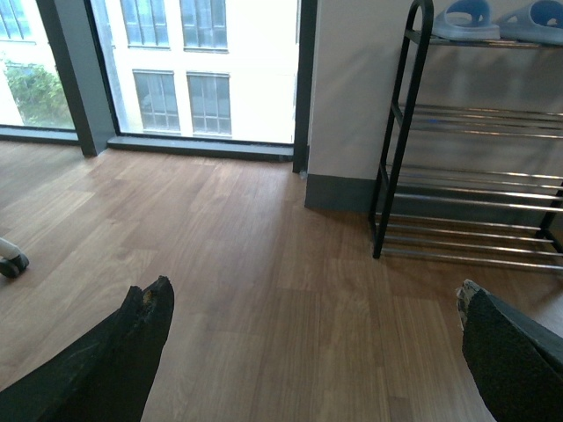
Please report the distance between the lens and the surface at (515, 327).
3.0 inches.
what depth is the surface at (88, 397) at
2.5 inches.
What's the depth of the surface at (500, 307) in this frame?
3.3 inches.
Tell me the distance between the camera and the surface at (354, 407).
22.6 inches.
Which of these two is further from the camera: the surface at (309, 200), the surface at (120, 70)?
The surface at (120, 70).
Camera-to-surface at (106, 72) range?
55.5 inches.
